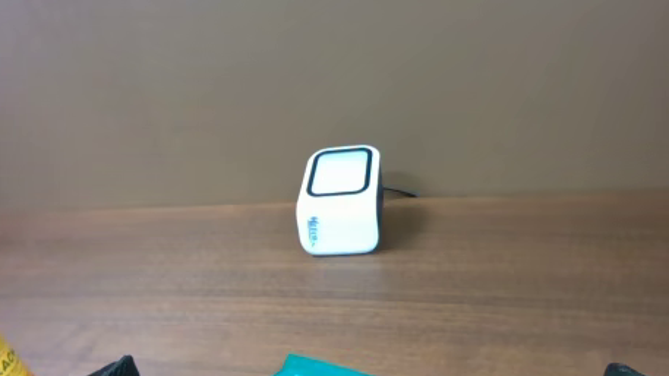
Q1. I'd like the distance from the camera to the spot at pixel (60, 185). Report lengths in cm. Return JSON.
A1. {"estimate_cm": 81}

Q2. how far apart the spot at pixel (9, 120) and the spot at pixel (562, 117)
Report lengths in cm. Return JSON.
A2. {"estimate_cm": 81}

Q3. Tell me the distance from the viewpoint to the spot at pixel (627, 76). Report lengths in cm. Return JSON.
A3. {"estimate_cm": 51}

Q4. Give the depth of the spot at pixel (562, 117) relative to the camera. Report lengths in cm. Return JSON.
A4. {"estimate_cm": 55}

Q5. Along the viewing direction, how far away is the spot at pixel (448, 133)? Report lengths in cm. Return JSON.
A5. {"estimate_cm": 59}

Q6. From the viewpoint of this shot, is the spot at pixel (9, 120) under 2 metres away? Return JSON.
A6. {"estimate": true}

